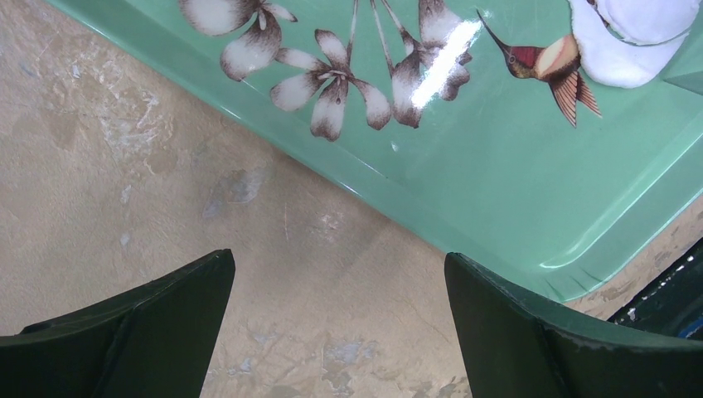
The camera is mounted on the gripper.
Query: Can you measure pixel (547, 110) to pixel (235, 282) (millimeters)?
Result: about 177 mm
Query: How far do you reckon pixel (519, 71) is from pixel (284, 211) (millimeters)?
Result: about 126 mm
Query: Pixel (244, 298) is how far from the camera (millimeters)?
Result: about 187 mm
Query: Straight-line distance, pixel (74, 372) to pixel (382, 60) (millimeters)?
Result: about 138 mm
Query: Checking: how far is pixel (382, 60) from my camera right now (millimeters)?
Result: about 148 mm
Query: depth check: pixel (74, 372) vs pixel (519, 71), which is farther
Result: pixel (519, 71)
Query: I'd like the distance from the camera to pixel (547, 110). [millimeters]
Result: about 171 mm
